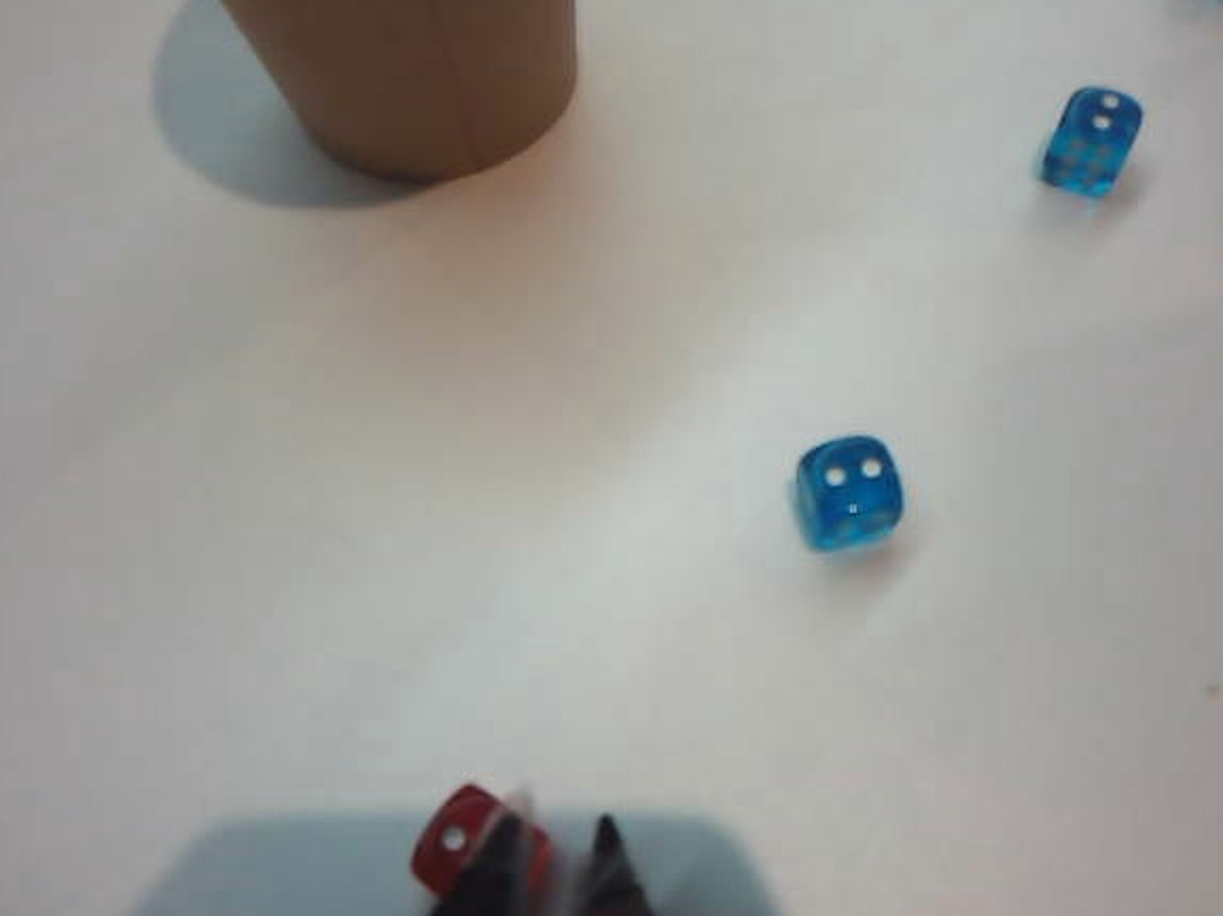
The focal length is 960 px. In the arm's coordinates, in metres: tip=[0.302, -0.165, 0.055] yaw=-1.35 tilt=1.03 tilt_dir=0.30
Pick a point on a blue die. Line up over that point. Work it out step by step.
Blue die: at (848, 490)
Where the gripper would land: (593, 884)
Gap right in the picture ≈ 0.034 m
Gap up in the picture ≈ 0.045 m
Picture right, in the arm's axes = (cos(yaw), sin(yaw)) = (cos(-1.35), sin(-1.35)) = (0.219, -0.976)
Picture up, in the arm's axes = (-sin(yaw), cos(yaw)) = (0.976, 0.219)
Move = gap right · picture right + gap up · picture up = 0.034 · (0.219, -0.976) + 0.045 · (0.976, 0.219) = (0.051, -0.023) m
New position = tip + move = (0.302, -0.165) + (0.051, -0.023) = (0.353, -0.188) m
Distance to move = √(0.051² + (-0.023)²) = 0.056 m
Lined up before moving (within 0.02 m)? 0.056 ≥ 0.02, so no
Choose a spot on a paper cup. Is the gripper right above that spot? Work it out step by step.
Paper cup: at (410, 54)
Where the gripper would land: (593, 884)
Gap right in the picture ≈ -0.025 m
Gap up in the picture ≈ 0.106 m
Picture right, in the arm's axes = (cos(yaw), sin(yaw)) = (cos(-1.35), sin(-1.35)) = (0.219, -0.976)
Picture up, in the arm's axes = (-sin(yaw), cos(yaw)) = (0.976, 0.219)
Move = gap right · picture right + gap up · picture up = -0.025 · (0.219, -0.976) + 0.106 · (0.976, 0.219) = (0.098, 0.048) m
New position = tip + move = (0.302, -0.165) + (0.098, 0.048) = (0.400, -0.117) m
Distance to move = √(0.098² + 0.048²) = 0.109 m
Lined up (within 0.02 m)? 0.109 ≥ 0.02, so no
